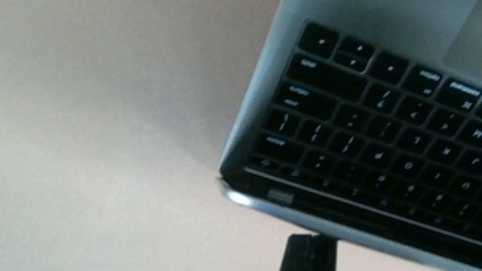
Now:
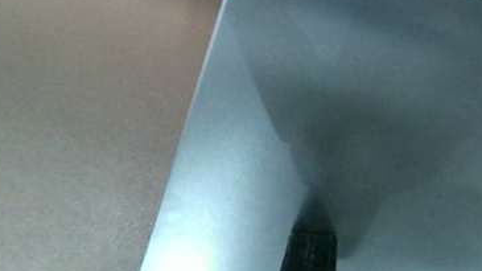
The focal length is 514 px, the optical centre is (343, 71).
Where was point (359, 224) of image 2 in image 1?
[401, 36]
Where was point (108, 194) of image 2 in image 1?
[239, 14]
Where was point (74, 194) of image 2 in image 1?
[217, 14]
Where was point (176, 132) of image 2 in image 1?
out of view
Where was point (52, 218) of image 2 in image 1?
[200, 32]
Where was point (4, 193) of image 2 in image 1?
[172, 12]
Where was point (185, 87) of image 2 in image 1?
out of view
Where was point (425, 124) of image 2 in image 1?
out of view
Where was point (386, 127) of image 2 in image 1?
out of view
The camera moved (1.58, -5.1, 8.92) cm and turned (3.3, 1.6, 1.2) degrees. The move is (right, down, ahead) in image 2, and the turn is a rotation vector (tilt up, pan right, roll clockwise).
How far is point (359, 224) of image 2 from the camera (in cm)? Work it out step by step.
Same point in image 1: (401, 36)
Lens distortion: small
Without the rotation = (401, 36) rotated by (-3.3, -1.6, -1.2) degrees = (386, 65)
Disparity in y = 65 - 224 = -159 px
Pixels from centre = 65 - 71 = -6 px
Depth = (focal length · move down - pixels from centre · move ahead) / disparity = (514 · (-5.1) - (-6) · 8.92) / (-159) = (-2621.4 - (-53.52)) / (-159) = -2567.88 / (-159) = 16.2 cm
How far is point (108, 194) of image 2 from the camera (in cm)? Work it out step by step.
Same point in image 1: (239, 14)
Lens distortion: small
Without the rotation = (239, 14) rotated by (-3.3, -1.6, -1.2) degrees = (224, 46)
Disparity in y = 46 - 194 = -148 px
Pixels from centre = 46 - 71 = -25 px
Depth = (focal length · move down - pixels from centre · move ahead) / disparity = (514 · (-5.1) - (-25) · 8.92) / (-148) = (-2621.4 - (-223)) / (-148) = -2398.4 / (-148) = 16.2 cm
